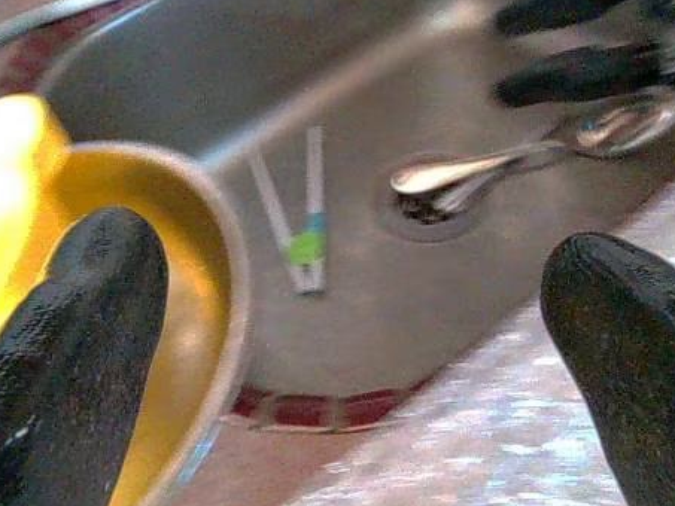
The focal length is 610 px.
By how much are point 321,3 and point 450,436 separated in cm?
39.1

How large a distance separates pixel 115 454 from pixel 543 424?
10.1cm

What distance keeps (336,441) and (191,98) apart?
0.325m

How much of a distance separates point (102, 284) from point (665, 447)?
0.073 meters

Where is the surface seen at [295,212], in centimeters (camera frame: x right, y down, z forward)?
(-3.0, -3.0, 43.8)

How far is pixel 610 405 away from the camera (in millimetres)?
87

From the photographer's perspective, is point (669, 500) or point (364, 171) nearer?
point (669, 500)

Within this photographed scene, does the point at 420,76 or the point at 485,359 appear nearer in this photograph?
the point at 485,359

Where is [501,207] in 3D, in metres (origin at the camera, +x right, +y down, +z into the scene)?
(0.114, -0.032, 0.419)

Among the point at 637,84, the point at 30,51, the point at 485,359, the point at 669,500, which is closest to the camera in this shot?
the point at 669,500

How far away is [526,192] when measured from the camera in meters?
0.423

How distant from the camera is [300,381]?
353 millimetres

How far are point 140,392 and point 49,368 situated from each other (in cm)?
2.8

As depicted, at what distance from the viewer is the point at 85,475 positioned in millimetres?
71

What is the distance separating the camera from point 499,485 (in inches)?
5.43

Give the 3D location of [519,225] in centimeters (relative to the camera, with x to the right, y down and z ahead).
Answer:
(12.3, -1.9, 40.8)

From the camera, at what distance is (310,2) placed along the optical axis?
0.448 m

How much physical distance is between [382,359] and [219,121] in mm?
224

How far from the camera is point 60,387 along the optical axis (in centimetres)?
6.4

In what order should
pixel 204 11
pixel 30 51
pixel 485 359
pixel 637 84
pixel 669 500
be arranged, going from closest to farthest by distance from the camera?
pixel 669 500
pixel 485 359
pixel 637 84
pixel 30 51
pixel 204 11

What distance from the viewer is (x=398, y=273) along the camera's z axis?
0.397 m

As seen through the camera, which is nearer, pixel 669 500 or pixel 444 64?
pixel 669 500

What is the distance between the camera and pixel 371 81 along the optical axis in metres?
0.512
